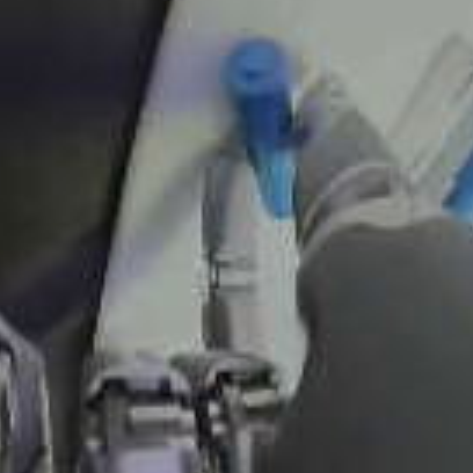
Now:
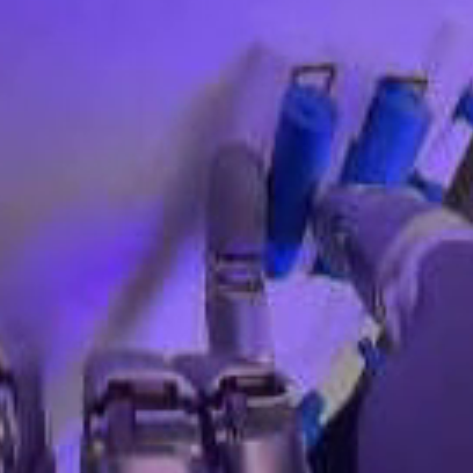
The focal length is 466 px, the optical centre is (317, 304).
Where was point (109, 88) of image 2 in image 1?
[385, 19]
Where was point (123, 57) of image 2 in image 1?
[399, 3]
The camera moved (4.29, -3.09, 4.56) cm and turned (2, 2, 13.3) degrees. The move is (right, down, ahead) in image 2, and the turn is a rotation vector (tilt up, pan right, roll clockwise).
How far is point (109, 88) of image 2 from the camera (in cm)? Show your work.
Match in image 1: (385, 19)
Lens distortion: too large to triangulate
Estimated depth ~ 8.7 cm
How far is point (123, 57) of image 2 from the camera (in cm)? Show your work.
Match in image 1: (399, 3)
Lens distortion: too large to triangulate
Estimated depth ~ 8.5 cm
